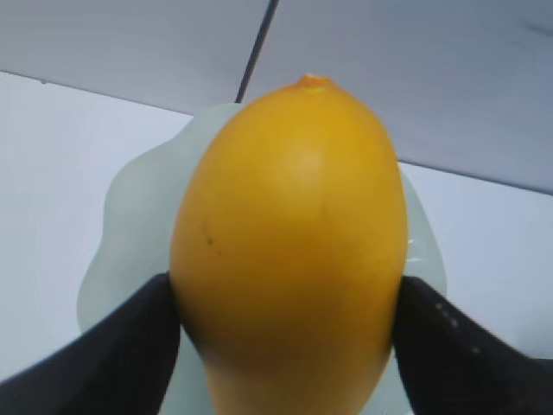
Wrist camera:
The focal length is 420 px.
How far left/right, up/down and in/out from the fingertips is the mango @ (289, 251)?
To get to the mango @ (289, 251): 0.1 cm to the right, 3.0 cm up and 2.3 cm back.
